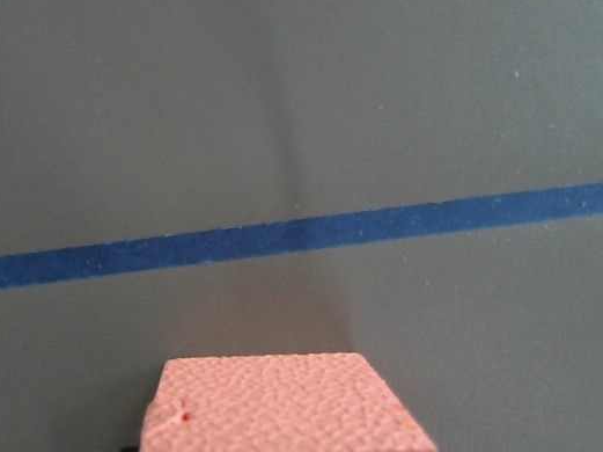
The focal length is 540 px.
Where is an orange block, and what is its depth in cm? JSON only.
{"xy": [316, 402], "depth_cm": 12.8}
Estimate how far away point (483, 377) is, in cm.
16.4
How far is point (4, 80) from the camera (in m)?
0.162
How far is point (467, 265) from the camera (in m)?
0.164
